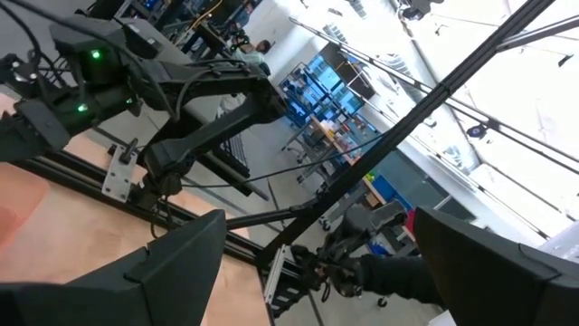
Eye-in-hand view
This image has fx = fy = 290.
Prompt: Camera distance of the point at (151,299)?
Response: About 2.4 in from the camera.

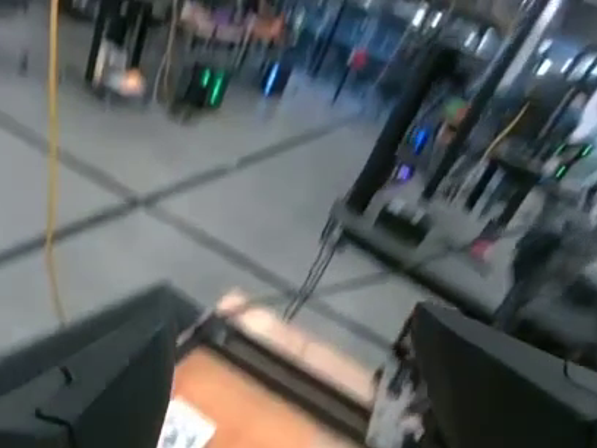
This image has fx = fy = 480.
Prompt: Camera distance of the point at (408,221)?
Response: About 41.8 in from the camera.

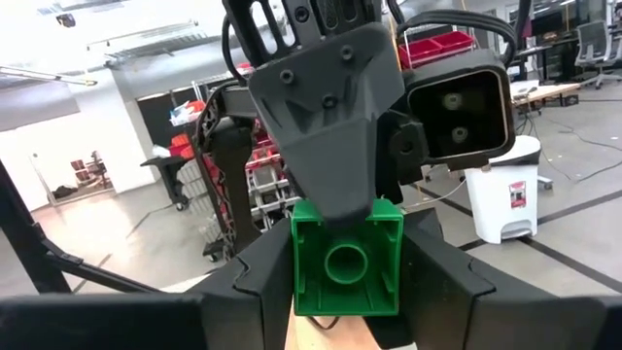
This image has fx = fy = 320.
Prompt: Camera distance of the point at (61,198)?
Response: About 182.4 in from the camera.

